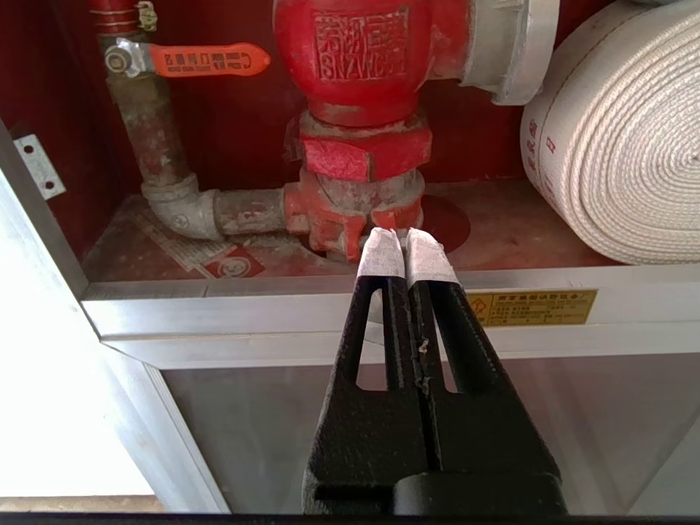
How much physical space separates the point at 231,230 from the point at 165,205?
0.05 m

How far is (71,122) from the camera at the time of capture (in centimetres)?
36.9

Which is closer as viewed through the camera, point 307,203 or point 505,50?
point 505,50

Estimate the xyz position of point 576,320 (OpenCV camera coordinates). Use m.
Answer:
(0.166, 0.043, 0.339)

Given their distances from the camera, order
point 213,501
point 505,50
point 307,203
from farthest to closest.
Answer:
point 213,501 > point 307,203 > point 505,50

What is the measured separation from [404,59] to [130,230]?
286 mm

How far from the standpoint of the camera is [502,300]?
1.071 feet

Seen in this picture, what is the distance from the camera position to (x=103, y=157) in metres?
0.41

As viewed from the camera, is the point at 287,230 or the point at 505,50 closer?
the point at 505,50

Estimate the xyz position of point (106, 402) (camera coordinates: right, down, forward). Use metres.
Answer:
(-0.211, 0.121, 0.408)

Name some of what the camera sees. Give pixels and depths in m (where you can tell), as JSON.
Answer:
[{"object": "small brass plate", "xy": [531, 306], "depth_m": 0.330}, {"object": "orange lever handle", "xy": [207, 59], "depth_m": 0.275}, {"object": "smaller glass pane", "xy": [585, 423]}]

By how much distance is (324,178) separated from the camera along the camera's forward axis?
0.34 meters

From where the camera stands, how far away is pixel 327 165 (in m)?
0.32

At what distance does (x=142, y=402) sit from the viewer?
1.334 ft

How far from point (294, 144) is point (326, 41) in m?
0.18

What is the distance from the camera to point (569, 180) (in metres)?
0.31

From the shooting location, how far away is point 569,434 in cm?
44.3

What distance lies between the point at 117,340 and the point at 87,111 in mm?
192
